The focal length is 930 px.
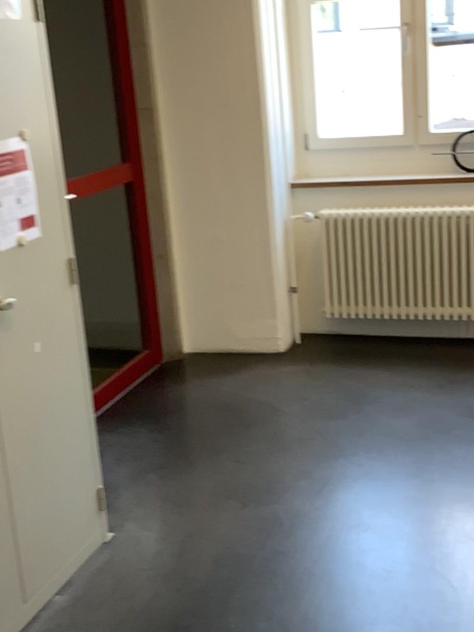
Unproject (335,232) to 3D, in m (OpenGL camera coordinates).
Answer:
(0.53, 0.44, -4.93)

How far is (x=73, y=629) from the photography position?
2713 mm

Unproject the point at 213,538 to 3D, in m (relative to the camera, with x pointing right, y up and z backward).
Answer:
(-0.08, -0.74, -3.15)

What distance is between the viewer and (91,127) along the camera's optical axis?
498 cm

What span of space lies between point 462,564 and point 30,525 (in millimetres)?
1321

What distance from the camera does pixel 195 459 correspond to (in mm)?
3748

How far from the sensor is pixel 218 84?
4690mm

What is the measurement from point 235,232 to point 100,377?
1.02 m

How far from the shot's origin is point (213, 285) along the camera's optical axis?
16.3 ft

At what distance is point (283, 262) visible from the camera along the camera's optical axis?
4.98 metres

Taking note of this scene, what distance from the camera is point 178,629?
2668mm

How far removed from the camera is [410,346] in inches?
191

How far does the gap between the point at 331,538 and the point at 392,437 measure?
0.82 meters

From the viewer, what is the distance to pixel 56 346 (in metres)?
3.00

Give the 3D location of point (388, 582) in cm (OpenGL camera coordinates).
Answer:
(45, -80, -281)
